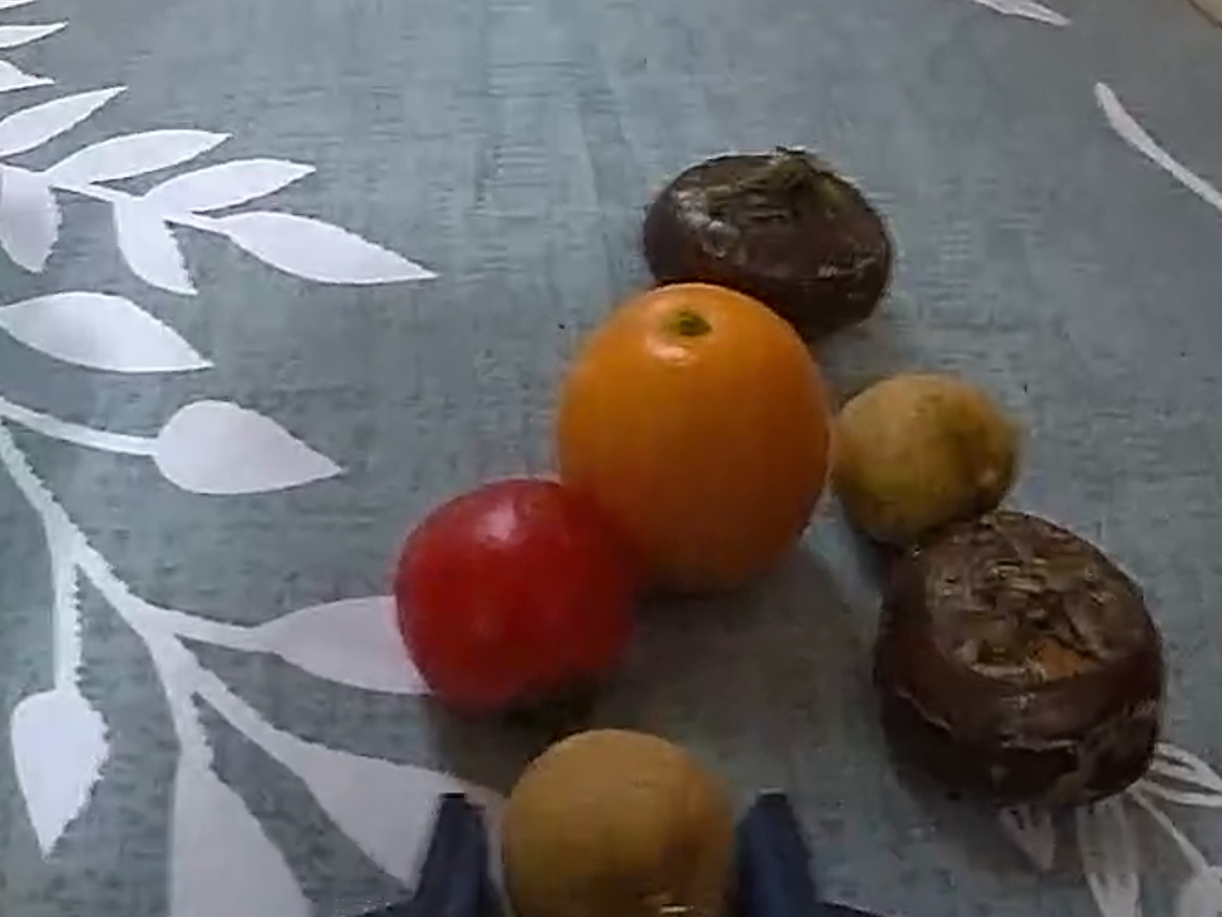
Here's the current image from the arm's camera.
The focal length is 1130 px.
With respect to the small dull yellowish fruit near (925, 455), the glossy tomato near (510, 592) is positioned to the left in the frame.
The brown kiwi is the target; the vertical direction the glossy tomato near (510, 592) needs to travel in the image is down.
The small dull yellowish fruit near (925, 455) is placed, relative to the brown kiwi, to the right in this shot.
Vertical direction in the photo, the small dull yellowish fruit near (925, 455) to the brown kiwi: down.
